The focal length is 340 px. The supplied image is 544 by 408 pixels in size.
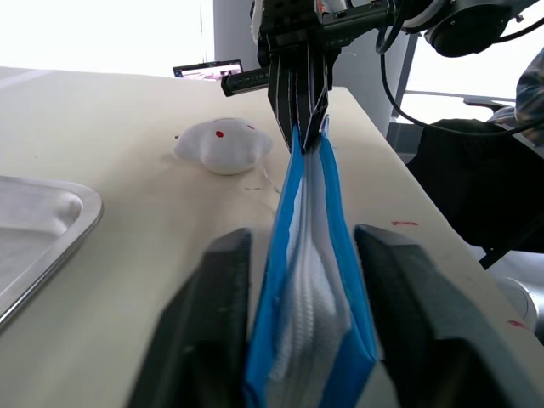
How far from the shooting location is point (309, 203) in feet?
0.399

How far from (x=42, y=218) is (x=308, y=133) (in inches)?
7.37

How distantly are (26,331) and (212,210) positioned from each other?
0.137m

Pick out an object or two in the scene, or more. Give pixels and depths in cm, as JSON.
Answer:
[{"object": "blue pouch", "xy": [310, 297], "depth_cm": 7.9}, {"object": "white plush toy", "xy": [223, 145], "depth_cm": 29.6}]

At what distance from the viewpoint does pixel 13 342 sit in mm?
155

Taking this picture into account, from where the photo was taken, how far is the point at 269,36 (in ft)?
0.666

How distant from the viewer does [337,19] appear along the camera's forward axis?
7.82 inches

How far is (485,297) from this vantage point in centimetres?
19.3

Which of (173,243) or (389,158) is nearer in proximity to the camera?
(173,243)

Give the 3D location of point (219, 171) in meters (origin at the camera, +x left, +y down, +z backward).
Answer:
(0.048, -0.029, -0.301)

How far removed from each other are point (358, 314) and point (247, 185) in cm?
23.3

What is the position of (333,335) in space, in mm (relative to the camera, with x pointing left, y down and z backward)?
(-13, 28, -71)

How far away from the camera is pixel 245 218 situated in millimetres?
254

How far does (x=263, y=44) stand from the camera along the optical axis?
21.2cm

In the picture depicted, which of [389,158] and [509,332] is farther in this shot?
[389,158]

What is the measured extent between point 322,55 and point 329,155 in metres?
0.089

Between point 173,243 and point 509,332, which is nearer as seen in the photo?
point 509,332

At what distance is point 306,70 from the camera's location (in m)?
0.202
